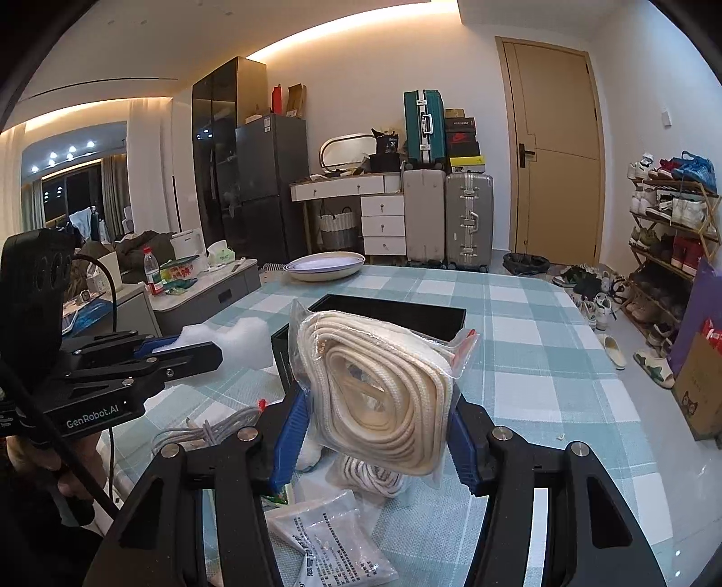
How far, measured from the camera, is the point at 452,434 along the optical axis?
8.8 centimetres

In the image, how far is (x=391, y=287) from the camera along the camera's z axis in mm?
578

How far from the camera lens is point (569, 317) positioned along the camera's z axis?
0.409m

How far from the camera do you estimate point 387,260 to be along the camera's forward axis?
7.348ft

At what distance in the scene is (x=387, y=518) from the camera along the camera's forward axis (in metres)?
0.162

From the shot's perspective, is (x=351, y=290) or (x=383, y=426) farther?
(x=351, y=290)

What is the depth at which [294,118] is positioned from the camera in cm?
211.6

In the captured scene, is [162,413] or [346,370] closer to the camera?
[346,370]

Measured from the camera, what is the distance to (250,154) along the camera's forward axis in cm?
210.4

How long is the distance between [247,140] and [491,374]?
2.765 meters

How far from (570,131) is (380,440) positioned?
277.4 centimetres

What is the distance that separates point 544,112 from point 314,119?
2.181 meters

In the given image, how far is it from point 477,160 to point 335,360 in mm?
2106

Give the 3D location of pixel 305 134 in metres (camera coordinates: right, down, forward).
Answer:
(-0.694, -1.796, 2.318)

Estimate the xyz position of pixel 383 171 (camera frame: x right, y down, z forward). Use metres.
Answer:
(0.069, -1.090, 1.950)

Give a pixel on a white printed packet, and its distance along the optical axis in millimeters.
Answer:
(334,538), 140 millimeters

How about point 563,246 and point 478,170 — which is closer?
point 478,170

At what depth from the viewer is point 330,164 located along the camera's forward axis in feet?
7.813
